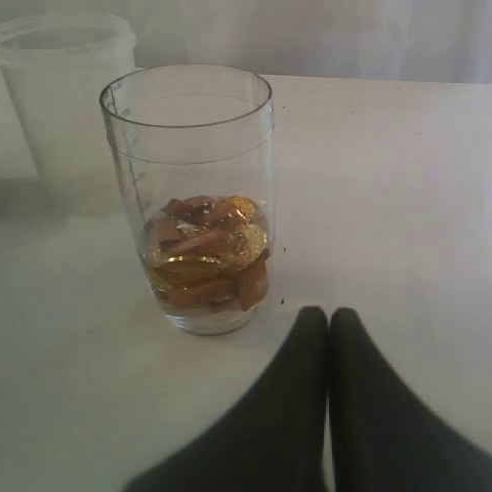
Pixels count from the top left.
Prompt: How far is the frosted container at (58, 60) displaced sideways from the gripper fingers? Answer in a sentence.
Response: Measured sideways from the fingers, the position of the frosted container at (58, 60) is 18.2 cm to the left.

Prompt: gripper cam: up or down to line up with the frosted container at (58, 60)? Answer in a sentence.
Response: From the wrist cam's viewpoint, getting the tool on the frosted container at (58, 60) means going up.

